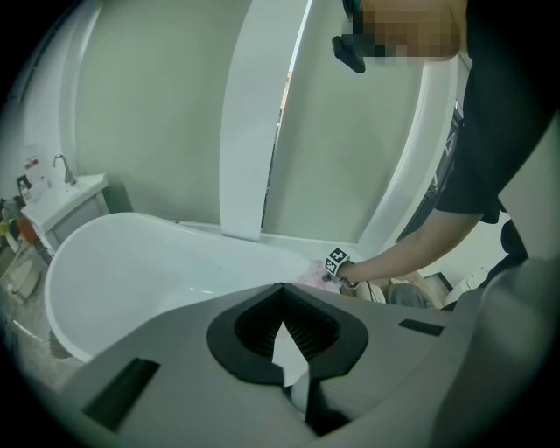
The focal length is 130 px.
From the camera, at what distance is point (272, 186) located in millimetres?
719

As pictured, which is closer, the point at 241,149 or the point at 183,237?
the point at 241,149

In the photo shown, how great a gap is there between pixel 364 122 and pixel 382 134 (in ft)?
0.44

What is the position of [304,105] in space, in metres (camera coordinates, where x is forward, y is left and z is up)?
(0.488, -0.107, 0.528)

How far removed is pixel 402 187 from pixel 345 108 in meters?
0.62

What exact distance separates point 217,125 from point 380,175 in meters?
0.95

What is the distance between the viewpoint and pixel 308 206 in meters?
0.81

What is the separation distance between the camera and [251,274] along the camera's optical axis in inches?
28.61

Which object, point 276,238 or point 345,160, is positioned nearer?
point 345,160

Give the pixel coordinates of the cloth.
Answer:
(311,275)

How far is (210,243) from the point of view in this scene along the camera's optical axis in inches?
25.21

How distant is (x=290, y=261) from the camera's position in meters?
0.70

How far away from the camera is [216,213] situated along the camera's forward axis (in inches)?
32.24

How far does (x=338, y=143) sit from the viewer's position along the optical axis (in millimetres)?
591

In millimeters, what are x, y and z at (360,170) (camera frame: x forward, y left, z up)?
(672, -459, 292)

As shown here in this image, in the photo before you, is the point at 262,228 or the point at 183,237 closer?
the point at 183,237

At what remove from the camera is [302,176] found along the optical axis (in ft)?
2.27

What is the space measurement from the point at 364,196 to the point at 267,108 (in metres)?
0.74
